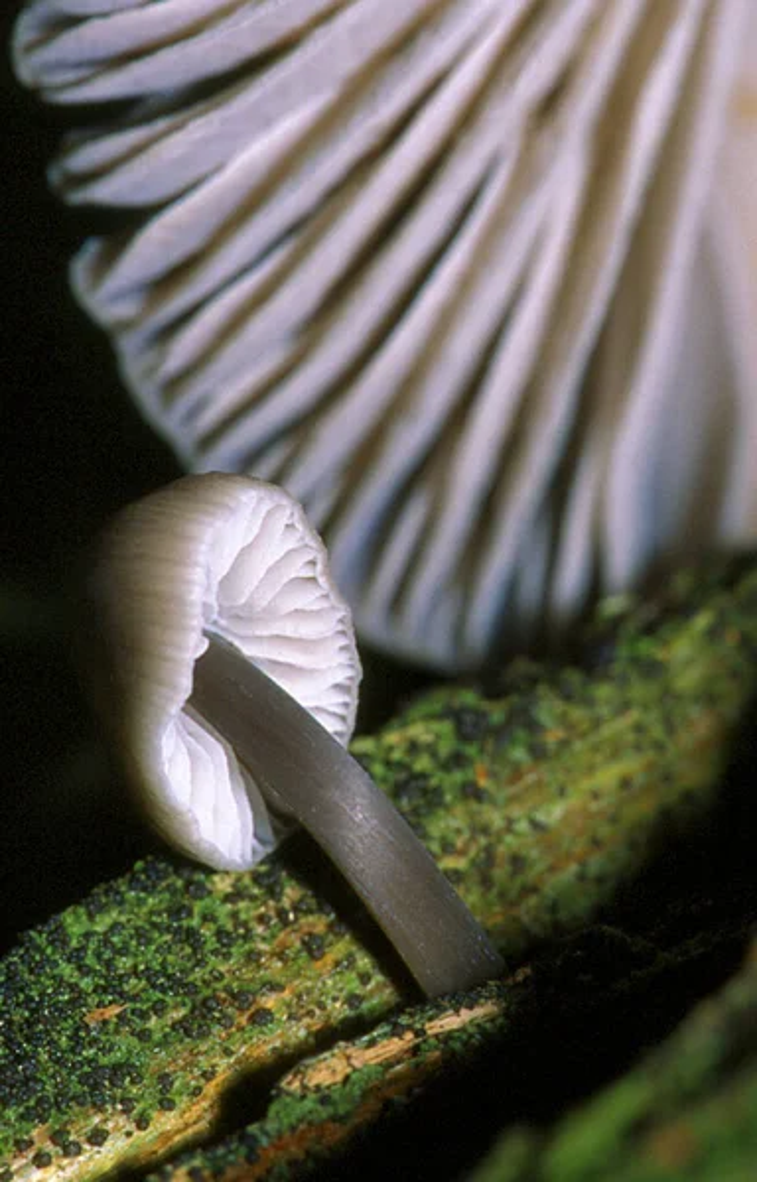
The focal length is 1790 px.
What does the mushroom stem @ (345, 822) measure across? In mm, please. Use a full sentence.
The real-world width of the mushroom stem @ (345, 822) is close to 3 millimetres.
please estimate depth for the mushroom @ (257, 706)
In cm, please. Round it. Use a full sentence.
The mushroom @ (257, 706) is at a depth of 6 centimetres.
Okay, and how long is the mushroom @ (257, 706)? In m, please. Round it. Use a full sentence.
The real-world length of the mushroom @ (257, 706) comes to approximately 0.02 metres.
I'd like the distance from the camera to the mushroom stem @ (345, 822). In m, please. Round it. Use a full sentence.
The distance from the camera to the mushroom stem @ (345, 822) is 0.06 metres.
